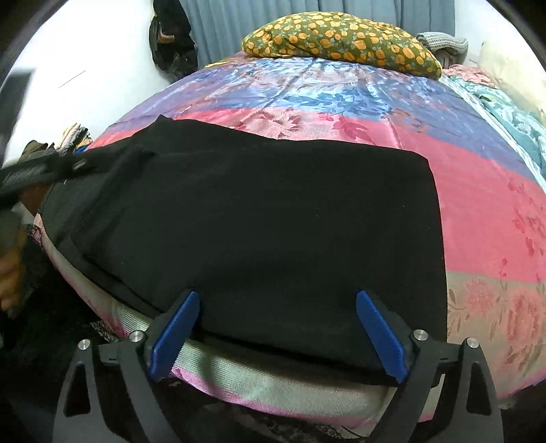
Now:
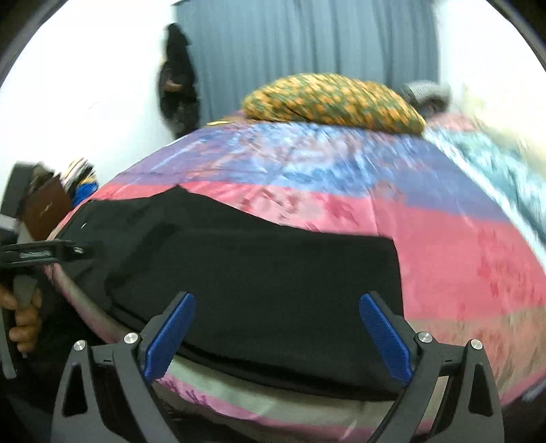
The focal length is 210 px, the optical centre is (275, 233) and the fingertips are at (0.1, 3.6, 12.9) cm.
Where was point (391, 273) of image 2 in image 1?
[427, 201]
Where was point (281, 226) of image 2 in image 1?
[281, 140]
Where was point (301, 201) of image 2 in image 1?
[305, 120]
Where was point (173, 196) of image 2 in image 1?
[156, 127]
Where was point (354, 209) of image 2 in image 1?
[370, 130]
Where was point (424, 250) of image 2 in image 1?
[453, 187]
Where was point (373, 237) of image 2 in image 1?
[400, 151]
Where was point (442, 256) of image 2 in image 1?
[473, 198]
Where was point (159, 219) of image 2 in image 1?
[137, 149]
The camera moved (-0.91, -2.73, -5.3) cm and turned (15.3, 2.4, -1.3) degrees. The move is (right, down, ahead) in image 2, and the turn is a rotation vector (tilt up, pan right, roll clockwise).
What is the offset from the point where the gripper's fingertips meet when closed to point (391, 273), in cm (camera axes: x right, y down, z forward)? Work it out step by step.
Match in image 1: (427, 201)
Lens distortion: too large to triangulate
Depth ~ 18.5 cm
Right of the camera ~ 11.6 cm
Down from the camera ~ 4.0 cm
From the fingertips = (right, down, depth) - fingertips = (11.6, 4.0, 18.5) - (0.1, 3.6, 12.9) = (11.5, 0.4, 5.6) cm
Is that point where the fingertips would close? no
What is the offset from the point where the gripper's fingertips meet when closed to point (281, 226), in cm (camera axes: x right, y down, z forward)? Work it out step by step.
Match in image 1: (281, 140)
Lens distortion: too large to triangulate
Depth ~ 25.9 cm
Right of the camera = (x - centre x) * depth / focal length = (281 - 275) * 25.9 / 210 = 0.7 cm
Down from the camera = (y - centre y) * depth / focal length = (226 - 233) * 25.9 / 210 = -0.9 cm
From the fingertips = (right, down, depth) - fingertips = (0.7, -0.9, 25.9) - (0.1, 3.6, 12.9) = (0.6, -4.5, 13.0) cm
Is that point where the fingertips would close? no
